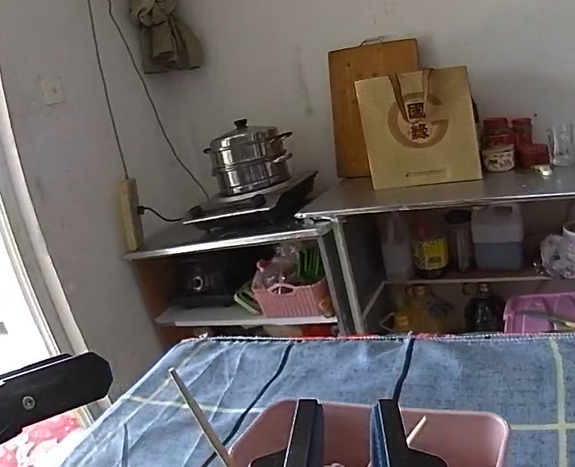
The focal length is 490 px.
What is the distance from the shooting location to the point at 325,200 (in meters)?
1.369

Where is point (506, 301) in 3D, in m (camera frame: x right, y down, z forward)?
(0.710, 0.210, 1.473)

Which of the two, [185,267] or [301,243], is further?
[185,267]

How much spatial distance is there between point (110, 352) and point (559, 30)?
1.735 meters

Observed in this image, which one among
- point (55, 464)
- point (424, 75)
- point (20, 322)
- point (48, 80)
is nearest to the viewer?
point (55, 464)

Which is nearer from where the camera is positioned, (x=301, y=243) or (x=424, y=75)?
(x=424, y=75)

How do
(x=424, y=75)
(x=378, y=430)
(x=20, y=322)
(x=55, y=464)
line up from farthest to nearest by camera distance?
(x=20, y=322), (x=424, y=75), (x=55, y=464), (x=378, y=430)

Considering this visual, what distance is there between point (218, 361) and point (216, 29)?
1.434 meters

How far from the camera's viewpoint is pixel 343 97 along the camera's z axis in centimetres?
157.5

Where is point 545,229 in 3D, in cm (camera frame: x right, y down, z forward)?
(80.6, -2.9, 139.4)

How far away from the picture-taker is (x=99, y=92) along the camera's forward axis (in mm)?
1505

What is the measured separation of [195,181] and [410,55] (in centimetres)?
92.8

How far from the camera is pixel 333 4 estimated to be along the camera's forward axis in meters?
1.525

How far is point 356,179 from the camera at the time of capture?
1578 millimetres

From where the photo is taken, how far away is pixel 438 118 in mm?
1250

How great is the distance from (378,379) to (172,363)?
31.8 centimetres

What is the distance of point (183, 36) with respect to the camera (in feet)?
5.670

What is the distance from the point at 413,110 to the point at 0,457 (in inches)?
81.10

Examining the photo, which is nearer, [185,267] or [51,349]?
[51,349]

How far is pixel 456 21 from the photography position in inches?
54.24

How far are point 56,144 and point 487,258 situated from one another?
1.371 m

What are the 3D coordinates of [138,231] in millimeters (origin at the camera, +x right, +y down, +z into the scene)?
(-497, -13, 1588)

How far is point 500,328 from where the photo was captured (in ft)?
4.738
